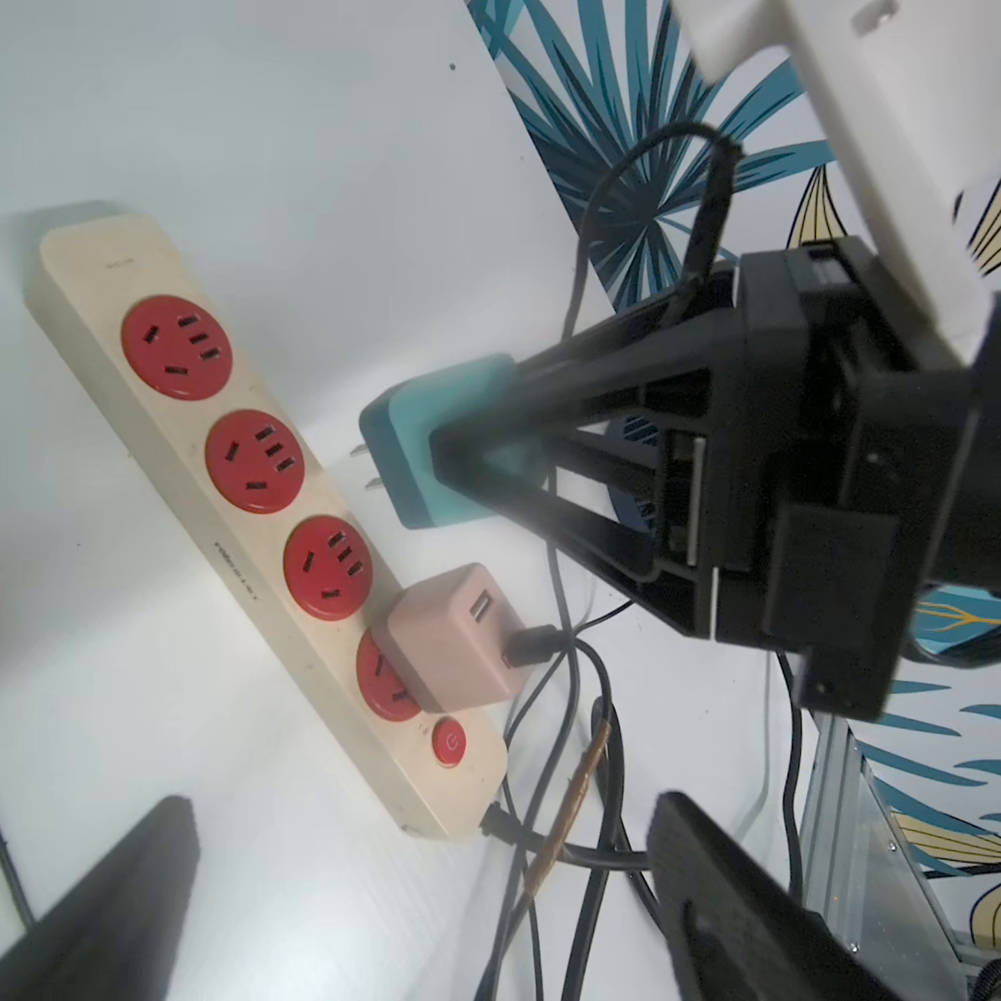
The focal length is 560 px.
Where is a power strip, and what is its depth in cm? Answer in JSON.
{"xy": [124, 314], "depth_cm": 19.0}
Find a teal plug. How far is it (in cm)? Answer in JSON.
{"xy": [402, 419], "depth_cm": 16.3}
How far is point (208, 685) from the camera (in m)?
0.199
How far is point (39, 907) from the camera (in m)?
0.156
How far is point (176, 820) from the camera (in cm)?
8.8
